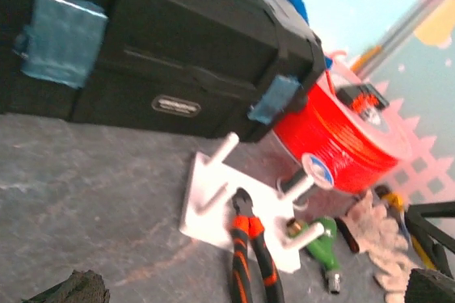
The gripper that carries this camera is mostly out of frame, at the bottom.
What left/right and up/down correction puts the black toolbox at (187,61) dead ahead of the jaws?
[A] 0.077 m left; 0.052 m down
[B] 0.077 m left; 0.052 m up
[C] 0.077 m right; 0.052 m up
[D] 0.077 m right; 0.052 m down
-> B
How far must the end effector move forward until its tips are level with the pliers?
[A] 0.392 m
[B] 0.236 m
-> B
The gripper needs to line up with the pliers; what side-to-side move does that take?
-> 0.016 m left
Is the solder spool less than 0.5 m from where the fingers end?
[A] No
[B] Yes
-> B
Ignoring left-right and up-down, how far ahead of the fingers along the approach axis is the black toolbox at (187,61)?
[A] 0.108 m
[B] 0.278 m
[C] 0.174 m
-> B
